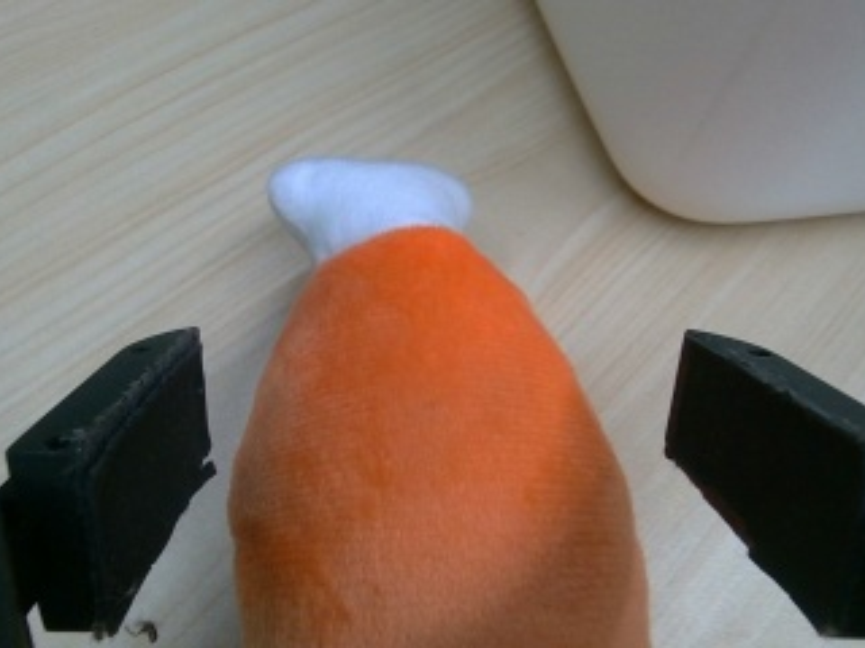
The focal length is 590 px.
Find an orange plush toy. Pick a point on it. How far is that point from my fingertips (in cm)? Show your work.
Where the fingertips would meet: pixel (436, 363), depth ≈ 11.4 cm
Orange plush toy: pixel (431, 519), depth ≈ 9.0 cm
Ahead = object depth - fingertip depth = 9.0 - 11.4 = -2.4 cm
Right of the fingertips ≈ -0.3 cm
Down from the fingertips ≈ 2.2 cm
Straight-line distance = √(ahead² + right² + down²) = √((-2.4)² + (-0.3)² + 2.2²) = 3.3 cm
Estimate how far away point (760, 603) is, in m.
0.134
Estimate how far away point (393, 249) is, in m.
0.121
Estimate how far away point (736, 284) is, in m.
0.174
